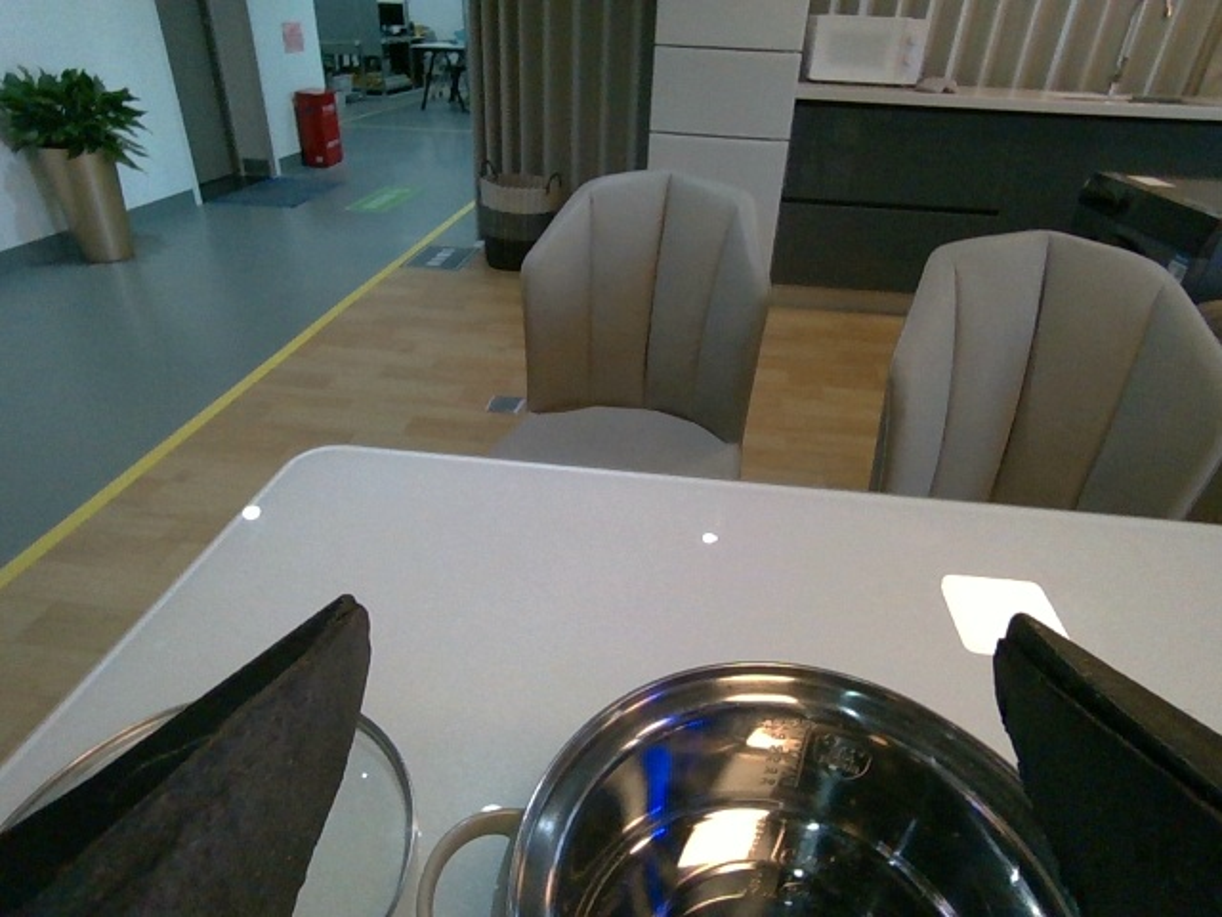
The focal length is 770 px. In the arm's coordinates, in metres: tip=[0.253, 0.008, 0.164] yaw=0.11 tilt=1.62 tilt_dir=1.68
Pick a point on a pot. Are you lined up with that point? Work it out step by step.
Pot: at (745, 788)
Going straight down, the gripper lands: below the picture
Error right in the picture ≈ 0.069 m
Error up in the picture ≈ 0.186 m
Picture right, in the arm's axes = (cos(yaw), sin(yaw)) = (cos(0.11), sin(0.11)) = (0.994, 0.110)
Picture up, in the arm's axes = (-sin(yaw), cos(yaw)) = (-0.110, 0.994)
Move = error right * picture right + error up * picture up = 0.069 * (0.994, 0.110) + 0.186 * (-0.110, 0.994) = (0.048, 0.192) m
New position = tip + move = (0.253, 0.008) + (0.048, 0.192) = (0.301, 0.200) m
Distance to move = sqrt(0.048^2 + 0.192^2) = 0.198 m
Lined up (within 0.02 m)? 0.198 >= 0.02, so no
